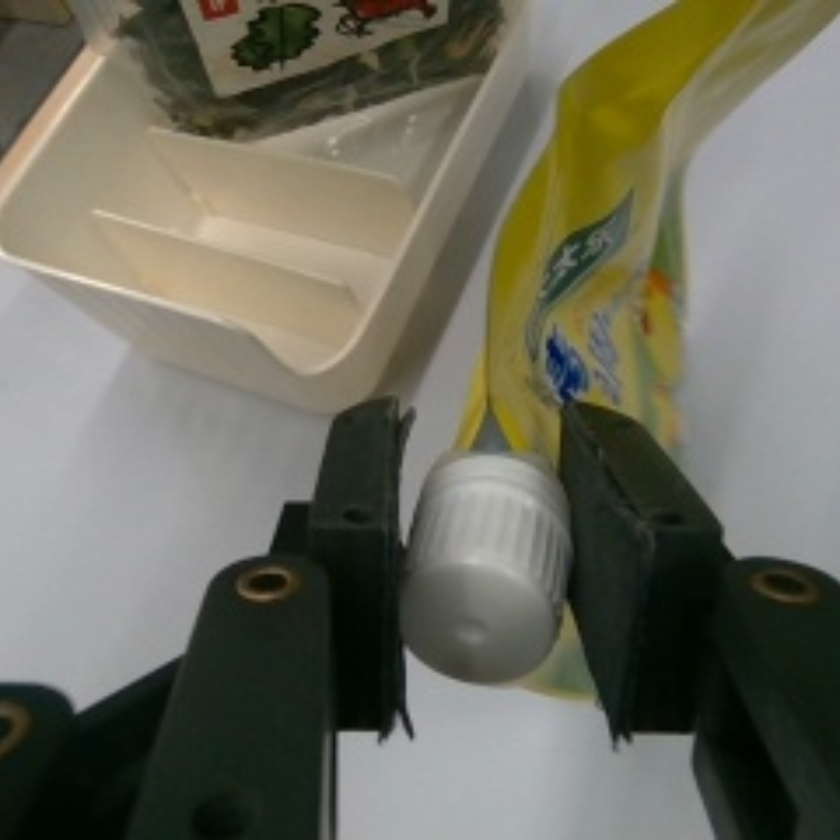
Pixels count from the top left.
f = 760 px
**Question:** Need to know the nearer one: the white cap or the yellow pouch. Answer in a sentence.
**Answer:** In the depth comparison of the white cap and the yellow pouch, the closer one is the white cap.

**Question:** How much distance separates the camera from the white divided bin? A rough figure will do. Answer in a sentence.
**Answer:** The camera is separated from the white divided bin by 33 cm.

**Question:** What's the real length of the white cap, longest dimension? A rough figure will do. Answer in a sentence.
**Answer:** Measured along its longest side, the white cap is about 3 cm.

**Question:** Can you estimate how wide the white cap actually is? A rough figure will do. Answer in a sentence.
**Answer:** The physical width of the white cap comes out to 2 cm.

